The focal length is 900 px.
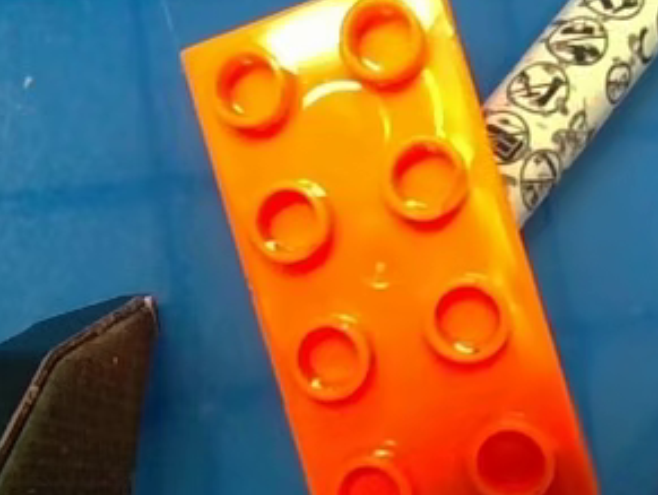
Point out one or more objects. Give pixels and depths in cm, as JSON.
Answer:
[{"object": "flat orange block", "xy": [390, 263], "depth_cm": 9.7}]

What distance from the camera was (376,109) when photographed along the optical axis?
0.098m

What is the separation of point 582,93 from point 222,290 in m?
0.051

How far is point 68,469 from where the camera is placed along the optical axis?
0.248 feet

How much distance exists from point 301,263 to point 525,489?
0.034m

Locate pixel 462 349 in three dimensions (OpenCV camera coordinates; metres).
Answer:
(0.014, 0.011, 0.095)

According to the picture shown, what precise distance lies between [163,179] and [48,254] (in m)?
0.017

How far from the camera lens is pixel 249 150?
0.100m

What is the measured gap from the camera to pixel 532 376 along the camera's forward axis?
95 millimetres

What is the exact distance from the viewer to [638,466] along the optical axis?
0.124 m

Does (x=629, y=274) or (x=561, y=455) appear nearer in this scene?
(x=561, y=455)

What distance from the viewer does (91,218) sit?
4.30 inches

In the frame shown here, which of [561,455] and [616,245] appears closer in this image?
[561,455]

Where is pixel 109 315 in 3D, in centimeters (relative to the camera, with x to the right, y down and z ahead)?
(-2.2, 0.7, 9.1)

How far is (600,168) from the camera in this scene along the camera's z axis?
0.130 m

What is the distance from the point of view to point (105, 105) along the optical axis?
11.2 cm

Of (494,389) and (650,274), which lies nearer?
(494,389)
